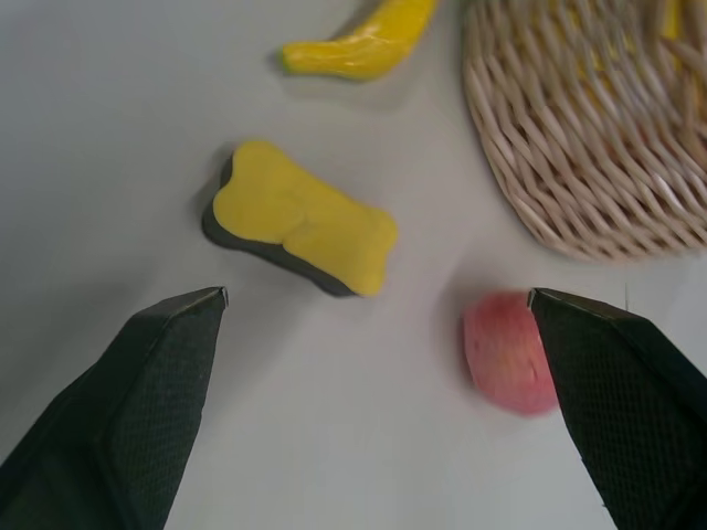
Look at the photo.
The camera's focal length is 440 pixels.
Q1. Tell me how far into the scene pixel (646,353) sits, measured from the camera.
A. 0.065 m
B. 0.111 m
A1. A

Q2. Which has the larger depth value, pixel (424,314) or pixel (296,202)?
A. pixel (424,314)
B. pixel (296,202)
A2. A

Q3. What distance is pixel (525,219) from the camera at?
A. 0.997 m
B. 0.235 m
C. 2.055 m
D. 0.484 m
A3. B

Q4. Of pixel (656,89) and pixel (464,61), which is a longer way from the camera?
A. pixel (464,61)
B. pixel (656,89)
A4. A

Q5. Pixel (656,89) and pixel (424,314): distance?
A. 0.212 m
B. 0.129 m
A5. B

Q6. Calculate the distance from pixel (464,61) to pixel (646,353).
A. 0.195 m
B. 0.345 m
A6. A

